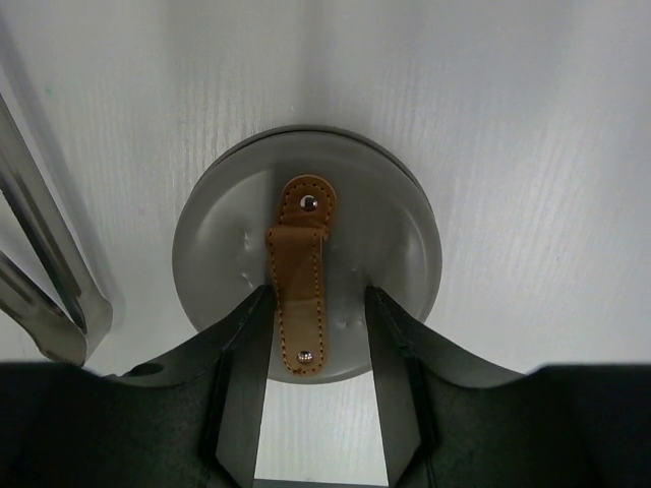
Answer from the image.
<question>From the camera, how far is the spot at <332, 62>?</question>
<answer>about 0.141 m</answer>
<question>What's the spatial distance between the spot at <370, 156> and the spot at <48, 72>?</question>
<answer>about 0.119 m</answer>
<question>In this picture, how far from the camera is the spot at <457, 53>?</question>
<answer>about 0.140 m</answer>
